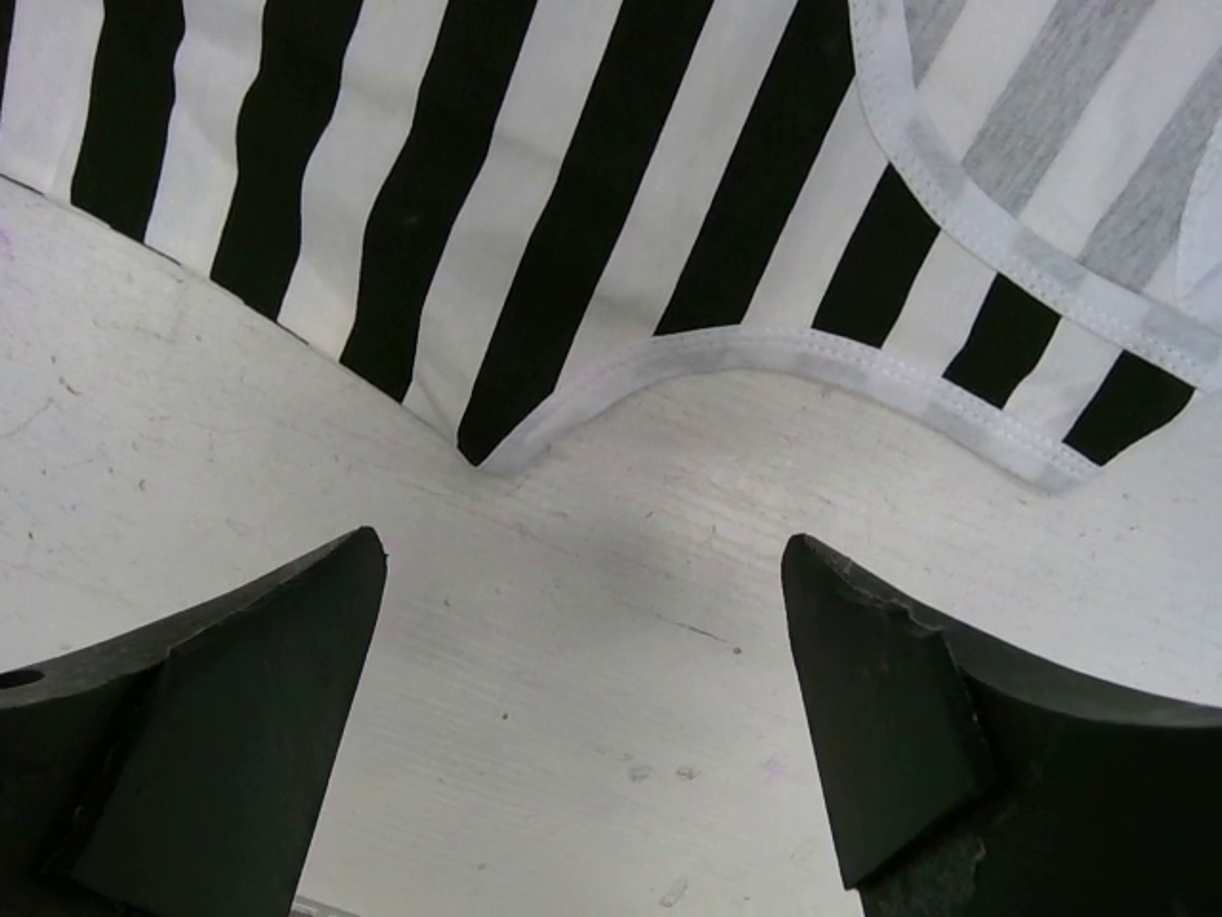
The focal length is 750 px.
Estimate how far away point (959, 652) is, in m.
0.087
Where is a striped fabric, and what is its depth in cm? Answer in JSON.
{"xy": [527, 211], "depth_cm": 19.2}
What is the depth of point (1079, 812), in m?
0.057
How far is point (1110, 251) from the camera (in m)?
0.191
